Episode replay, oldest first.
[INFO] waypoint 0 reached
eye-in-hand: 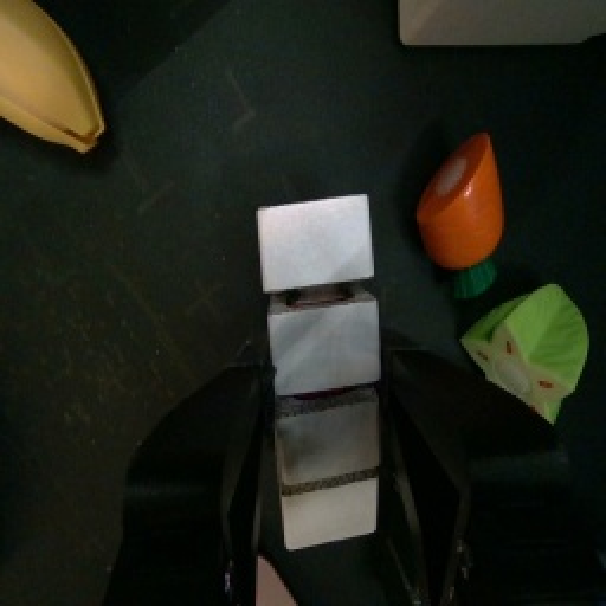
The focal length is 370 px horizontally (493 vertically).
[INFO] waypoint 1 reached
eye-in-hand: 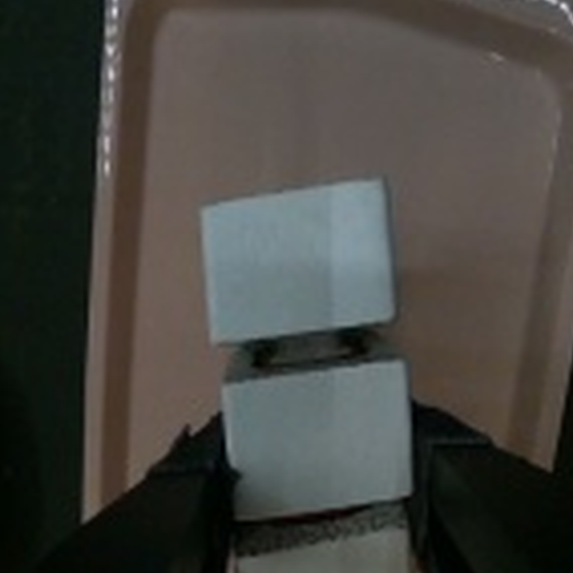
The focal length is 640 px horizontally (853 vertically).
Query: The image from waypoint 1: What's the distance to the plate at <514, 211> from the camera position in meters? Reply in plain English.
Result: The distance between the lens and the plate at <514, 211> is 0.199 meters.
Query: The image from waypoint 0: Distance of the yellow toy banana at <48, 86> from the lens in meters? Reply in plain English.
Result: The camera sees the yellow toy banana at <48, 86> at a depth of 0.111 meters.
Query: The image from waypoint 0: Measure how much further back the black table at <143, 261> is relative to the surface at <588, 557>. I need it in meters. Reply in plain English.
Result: The offset in depth of the black table at <143, 261> relative to the surface at <588, 557> is 0.086 meters.
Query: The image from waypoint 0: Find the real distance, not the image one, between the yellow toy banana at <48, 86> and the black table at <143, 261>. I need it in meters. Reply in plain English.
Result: The direct distance between the yellow toy banana at <48, 86> and the black table at <143, 261> works out to 0.056 meters.
